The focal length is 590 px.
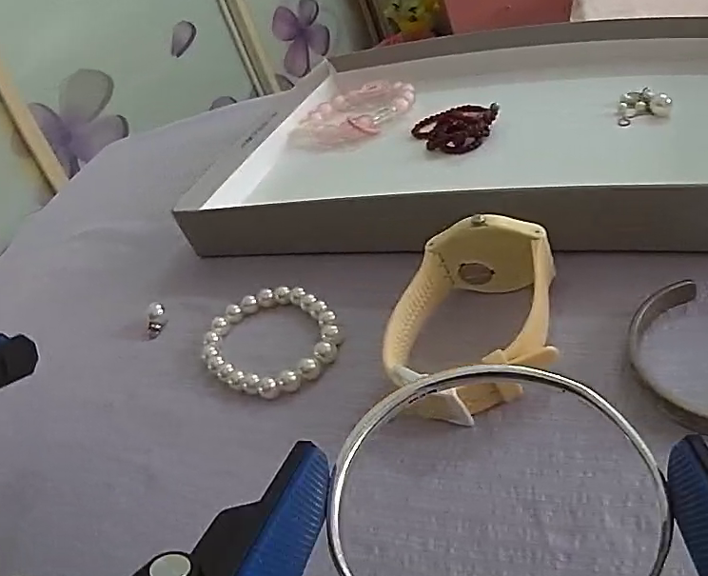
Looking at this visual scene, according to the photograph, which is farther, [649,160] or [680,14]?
[680,14]

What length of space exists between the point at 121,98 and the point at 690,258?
1.343 meters

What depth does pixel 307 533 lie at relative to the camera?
101mm

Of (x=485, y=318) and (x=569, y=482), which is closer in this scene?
(x=569, y=482)

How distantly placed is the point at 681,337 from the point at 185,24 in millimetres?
1557

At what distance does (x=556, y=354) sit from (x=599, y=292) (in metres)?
0.046

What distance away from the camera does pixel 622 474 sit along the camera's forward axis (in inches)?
6.16

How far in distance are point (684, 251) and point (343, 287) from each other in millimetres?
153

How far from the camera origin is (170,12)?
4.541 ft

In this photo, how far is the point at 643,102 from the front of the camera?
0.968 feet

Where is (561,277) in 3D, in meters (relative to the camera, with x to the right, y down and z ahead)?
(0.084, -0.004, 0.227)

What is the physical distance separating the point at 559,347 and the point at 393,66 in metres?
0.304

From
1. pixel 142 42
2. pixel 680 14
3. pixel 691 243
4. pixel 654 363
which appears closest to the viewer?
pixel 654 363

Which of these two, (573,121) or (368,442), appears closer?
(368,442)

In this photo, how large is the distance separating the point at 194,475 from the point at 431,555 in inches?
4.26

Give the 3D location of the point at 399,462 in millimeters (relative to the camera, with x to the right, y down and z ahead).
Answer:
(14, 59, 194)

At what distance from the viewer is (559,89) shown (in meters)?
0.346

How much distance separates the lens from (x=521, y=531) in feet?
0.518

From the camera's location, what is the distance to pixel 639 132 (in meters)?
0.281

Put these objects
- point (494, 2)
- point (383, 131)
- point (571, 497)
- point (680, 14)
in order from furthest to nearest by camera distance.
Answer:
point (494, 2) → point (680, 14) → point (383, 131) → point (571, 497)

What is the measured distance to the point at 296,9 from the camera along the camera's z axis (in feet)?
6.060

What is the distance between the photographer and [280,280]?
0.301m

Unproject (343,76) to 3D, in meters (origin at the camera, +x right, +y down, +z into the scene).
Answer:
(-0.014, -0.169, 0.454)
